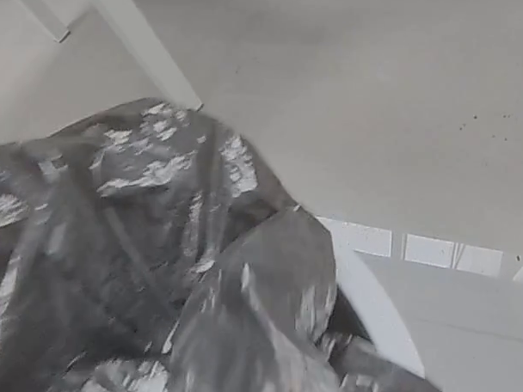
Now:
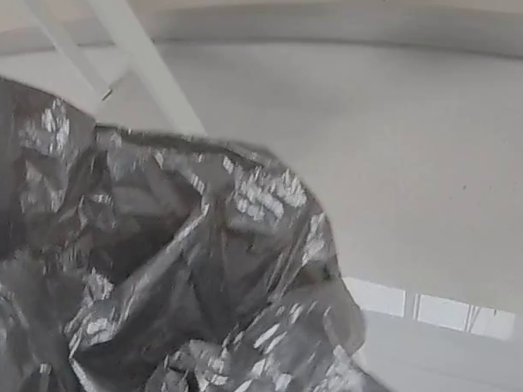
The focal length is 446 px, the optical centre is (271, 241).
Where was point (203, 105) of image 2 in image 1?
[175, 43]
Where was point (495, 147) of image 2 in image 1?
[505, 72]
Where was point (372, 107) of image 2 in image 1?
[363, 31]
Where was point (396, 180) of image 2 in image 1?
[397, 111]
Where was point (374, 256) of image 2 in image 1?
[377, 198]
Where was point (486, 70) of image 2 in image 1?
out of view
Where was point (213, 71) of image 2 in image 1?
[182, 2]
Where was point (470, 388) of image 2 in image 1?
[494, 344]
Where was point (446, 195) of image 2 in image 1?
[455, 127]
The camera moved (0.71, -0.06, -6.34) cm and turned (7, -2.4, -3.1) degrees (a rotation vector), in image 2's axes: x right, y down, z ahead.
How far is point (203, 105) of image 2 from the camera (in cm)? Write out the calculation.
In image 1: (175, 43)
Lens distortion: too large to triangulate
Depth by eye ≈ 67.2 cm
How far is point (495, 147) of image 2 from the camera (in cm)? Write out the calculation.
In image 1: (505, 72)
Lens distortion: too large to triangulate
Depth by eye ≈ 50.2 cm
